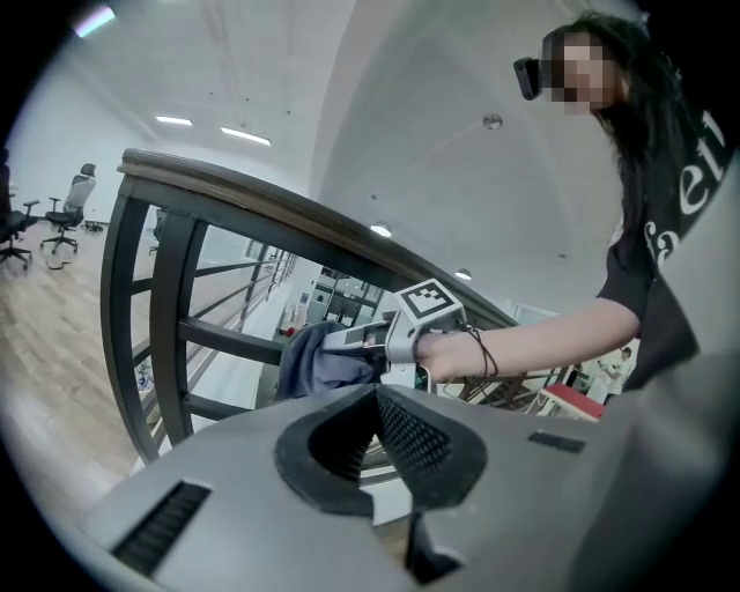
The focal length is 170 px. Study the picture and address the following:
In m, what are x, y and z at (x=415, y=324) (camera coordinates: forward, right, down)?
(0.199, 0.050, 0.031)

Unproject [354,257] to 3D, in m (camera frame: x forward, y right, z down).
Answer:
(0.276, -0.030, -0.066)

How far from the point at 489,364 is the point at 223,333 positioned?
39.5 cm

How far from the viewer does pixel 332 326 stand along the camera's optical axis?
279 mm

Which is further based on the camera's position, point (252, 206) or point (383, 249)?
point (383, 249)

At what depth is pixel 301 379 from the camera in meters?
0.22

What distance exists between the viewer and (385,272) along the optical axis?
30.4 centimetres

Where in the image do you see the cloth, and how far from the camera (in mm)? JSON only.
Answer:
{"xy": [310, 362], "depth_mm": 234}

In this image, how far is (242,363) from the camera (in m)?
1.06

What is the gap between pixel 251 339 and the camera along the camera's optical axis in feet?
0.86

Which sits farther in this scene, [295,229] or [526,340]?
[295,229]

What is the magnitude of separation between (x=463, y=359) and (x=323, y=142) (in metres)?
2.36

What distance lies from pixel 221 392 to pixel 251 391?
18.5 cm

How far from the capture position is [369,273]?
11.66 inches

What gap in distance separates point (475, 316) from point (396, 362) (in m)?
0.35

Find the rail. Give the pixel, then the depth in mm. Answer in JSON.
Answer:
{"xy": [289, 215], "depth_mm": 219}

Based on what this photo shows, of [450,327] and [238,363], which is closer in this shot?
[450,327]

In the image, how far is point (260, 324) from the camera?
181.8cm

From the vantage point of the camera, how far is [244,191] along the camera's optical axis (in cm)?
18.4
